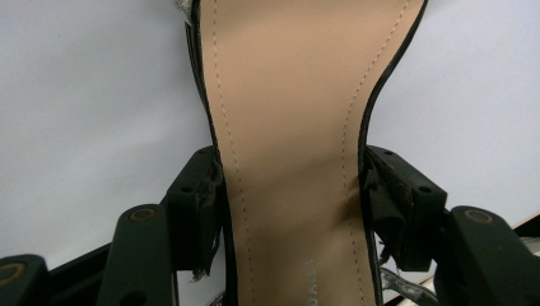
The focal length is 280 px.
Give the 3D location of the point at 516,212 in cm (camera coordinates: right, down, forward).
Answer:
(13.3, 3.2, 14.8)

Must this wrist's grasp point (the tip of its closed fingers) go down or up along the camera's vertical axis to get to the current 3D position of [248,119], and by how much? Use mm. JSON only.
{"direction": "up", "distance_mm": 18}

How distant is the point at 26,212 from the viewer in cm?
11.0

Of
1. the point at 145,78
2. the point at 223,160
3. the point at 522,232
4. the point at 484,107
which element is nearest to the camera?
the point at 223,160

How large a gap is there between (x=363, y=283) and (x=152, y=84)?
9.9 cm

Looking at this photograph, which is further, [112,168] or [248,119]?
[112,168]

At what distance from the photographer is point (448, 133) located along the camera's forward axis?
0.129 metres

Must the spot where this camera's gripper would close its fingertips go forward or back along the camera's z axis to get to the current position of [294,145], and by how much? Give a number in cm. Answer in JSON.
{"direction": "back", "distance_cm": 2.7}

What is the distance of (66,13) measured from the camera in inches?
3.71

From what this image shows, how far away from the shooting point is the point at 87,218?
11.4 centimetres

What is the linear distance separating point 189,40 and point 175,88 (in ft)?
0.061

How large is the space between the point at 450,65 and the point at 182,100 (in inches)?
4.53

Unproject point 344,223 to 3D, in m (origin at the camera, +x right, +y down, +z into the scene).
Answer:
(0.023, 0.021, 0.084)

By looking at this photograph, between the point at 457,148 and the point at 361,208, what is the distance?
0.263ft

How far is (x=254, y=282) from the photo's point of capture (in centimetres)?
8.0

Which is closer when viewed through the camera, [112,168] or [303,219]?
[303,219]

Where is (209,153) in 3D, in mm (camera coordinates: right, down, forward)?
(-20, 0, 90)

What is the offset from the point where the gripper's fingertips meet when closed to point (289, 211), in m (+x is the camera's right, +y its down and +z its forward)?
(-0.004, 0.010, -0.030)

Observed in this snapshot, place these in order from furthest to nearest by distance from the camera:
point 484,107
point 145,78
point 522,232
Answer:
1. point 522,232
2. point 484,107
3. point 145,78

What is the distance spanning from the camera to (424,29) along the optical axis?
114mm

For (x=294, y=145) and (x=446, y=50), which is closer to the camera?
(x=294, y=145)

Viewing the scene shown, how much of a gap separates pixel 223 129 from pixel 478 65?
0.118 metres

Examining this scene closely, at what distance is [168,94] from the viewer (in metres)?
0.106

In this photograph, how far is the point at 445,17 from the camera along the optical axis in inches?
4.50

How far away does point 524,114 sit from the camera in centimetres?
13.3

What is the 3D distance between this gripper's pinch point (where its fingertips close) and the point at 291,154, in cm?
2.9

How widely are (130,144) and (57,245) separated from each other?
0.055 meters
